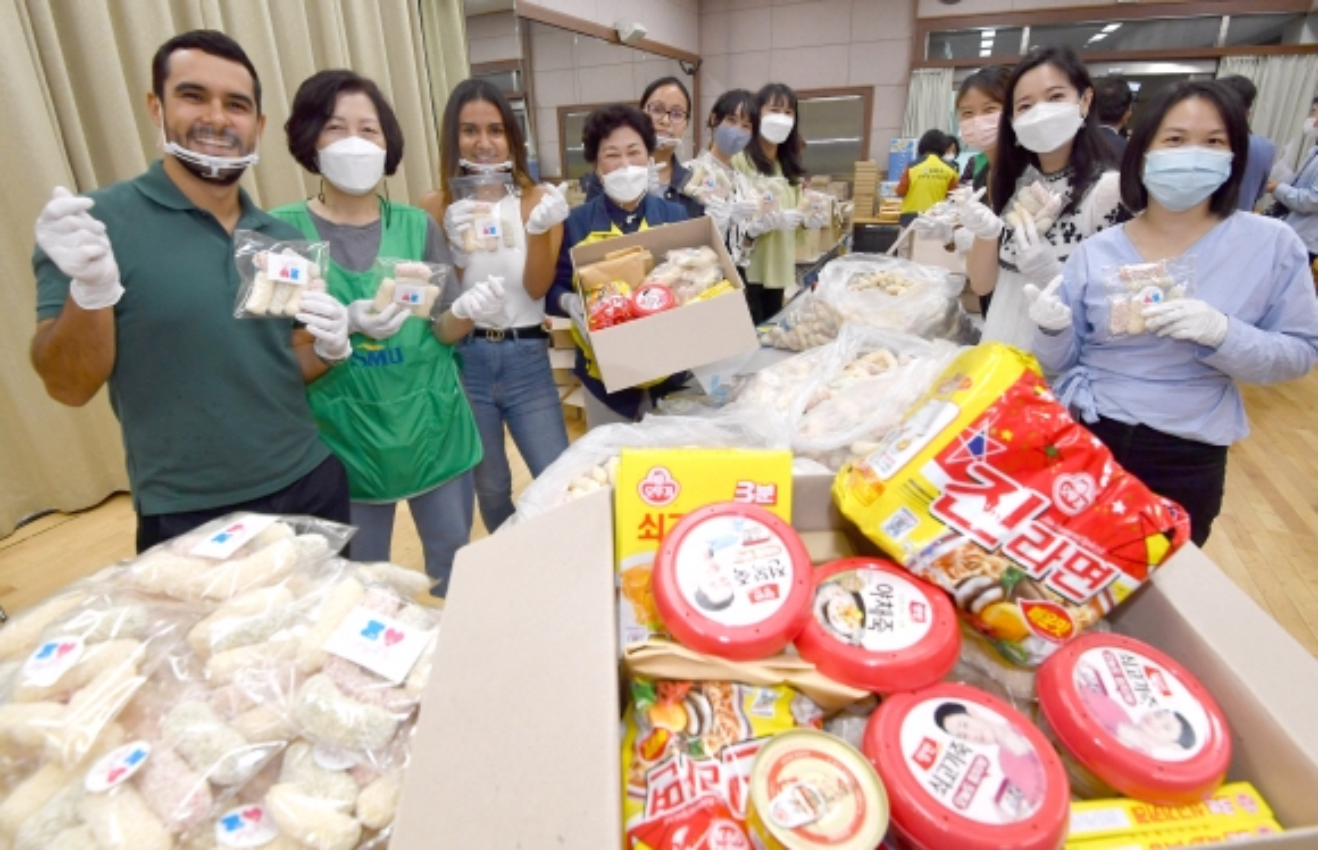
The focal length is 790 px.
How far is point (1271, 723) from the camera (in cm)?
51.8
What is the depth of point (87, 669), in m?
0.55
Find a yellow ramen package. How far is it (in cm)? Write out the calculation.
Location: (1007, 507)
Endpoints: (898, 426), (1130, 594)
Span in the image = √((1130 - 898)² + (594 - 426)²) = 286 px
Real span ≈ 22.3 cm
Depth = focal length · real span / span in the image = 790 · 22.3 / 286 = 61.6 cm
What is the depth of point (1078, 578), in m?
0.60
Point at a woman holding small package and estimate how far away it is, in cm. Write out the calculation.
Location: (389, 344)
Endpoints: (335, 71), (435, 594)
Span in the image = √((435 - 335)² + (594 - 71)²) = 532 px
Real span ≈ 78.2 cm
Depth = focal length · real span / span in the image = 790 · 78.2 / 532 = 116.1 cm
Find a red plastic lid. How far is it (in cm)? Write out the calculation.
Location: (1135, 719)
Endpoints: (1050, 657), (1221, 780)
Span in the image = √((1221 - 1050)² + (780 - 657)²) = 211 px
Real span ≈ 14.2 cm
Depth = focal length · real span / span in the image = 790 · 14.2 / 211 = 53.2 cm
